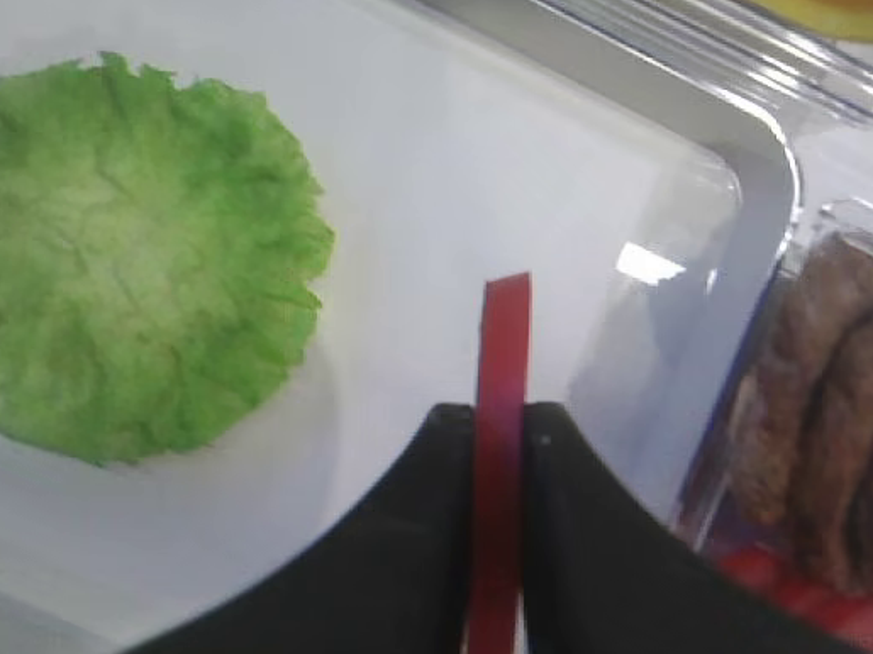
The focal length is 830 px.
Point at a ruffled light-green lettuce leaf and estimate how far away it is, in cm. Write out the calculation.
Location: (144, 241)
Edges: (144, 66), (144, 456)
Apparent size = 456 - 66 = 390 px
True size ≈ 11.4 cm
Depth = focal length × true size / apparent size = 830 × 11.4 / 390 = 24.3 cm
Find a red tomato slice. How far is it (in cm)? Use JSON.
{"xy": [758, 568], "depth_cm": 24.5}
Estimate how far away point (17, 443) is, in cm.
25.7
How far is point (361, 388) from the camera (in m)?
0.272
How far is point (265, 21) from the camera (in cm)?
27.3
